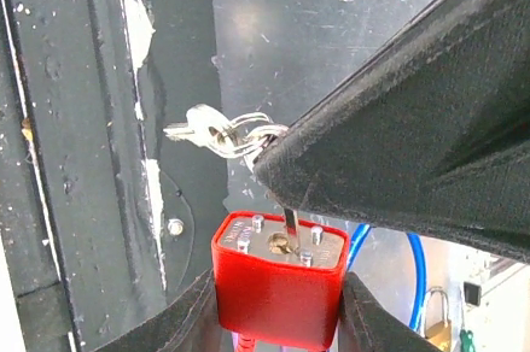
Of the brass padlock near (438, 333) or the small red padlock near (278, 277), which would a left-moving sweep hit last?
The small red padlock
Scanning the image like a line of Arabic text, which would you come to first, the brass padlock near (438, 333) or the small red padlock near (278, 277)?
The brass padlock
